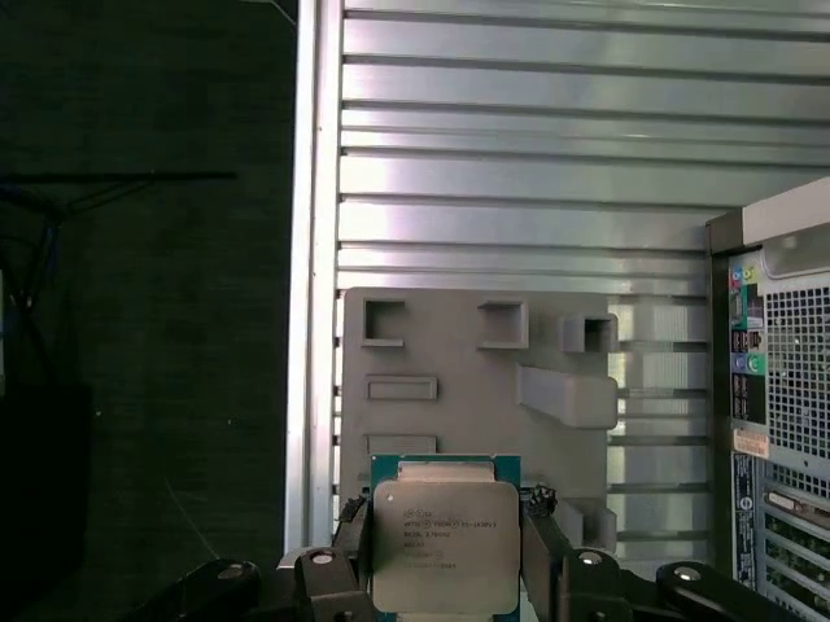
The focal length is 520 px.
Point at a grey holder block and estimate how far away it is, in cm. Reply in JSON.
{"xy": [580, 401], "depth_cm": 28.0}
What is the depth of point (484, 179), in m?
0.432
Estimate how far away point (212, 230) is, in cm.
123.5
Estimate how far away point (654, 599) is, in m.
0.108
